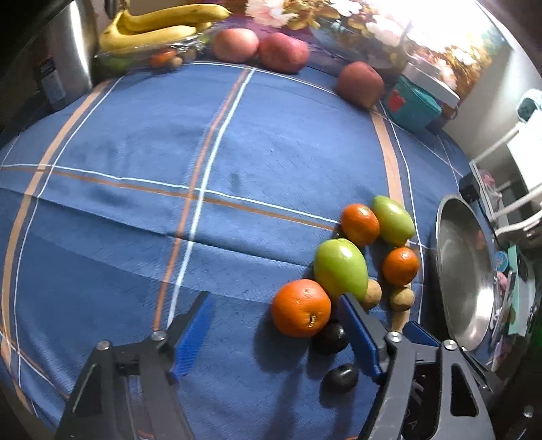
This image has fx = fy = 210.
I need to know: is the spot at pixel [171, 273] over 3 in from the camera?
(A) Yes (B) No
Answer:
A
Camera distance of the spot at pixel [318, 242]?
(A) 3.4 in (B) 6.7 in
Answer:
B
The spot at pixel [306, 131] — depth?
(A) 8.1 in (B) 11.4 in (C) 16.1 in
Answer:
A
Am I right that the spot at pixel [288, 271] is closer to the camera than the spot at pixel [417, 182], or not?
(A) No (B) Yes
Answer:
B
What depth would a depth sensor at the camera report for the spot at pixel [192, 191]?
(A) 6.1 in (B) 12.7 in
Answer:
A
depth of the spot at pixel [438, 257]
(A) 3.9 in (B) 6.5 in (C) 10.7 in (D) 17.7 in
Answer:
B
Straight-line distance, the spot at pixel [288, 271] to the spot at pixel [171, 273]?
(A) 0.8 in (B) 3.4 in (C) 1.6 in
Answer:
B
